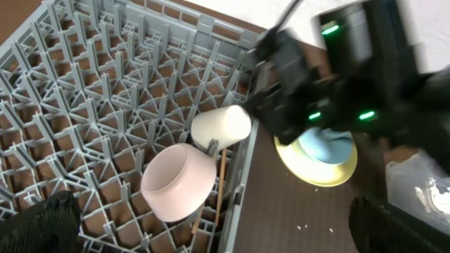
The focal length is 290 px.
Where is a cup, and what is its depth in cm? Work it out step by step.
Pixel: (178, 180)
Endpoints: (151, 207), (205, 154)
Size in the image = sqrt((205 - 151)^2 + (207 - 154)^2) = 76 px
Real size: about 10.7 cm
Distance from the camera = focal length * real size / size in the image = 290 * 10.7 / 76 = 40.8 cm
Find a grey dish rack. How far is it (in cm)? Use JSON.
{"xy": [87, 95], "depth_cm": 55.2}
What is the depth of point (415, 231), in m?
0.066
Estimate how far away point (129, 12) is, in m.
0.637
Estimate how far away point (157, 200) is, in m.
0.404
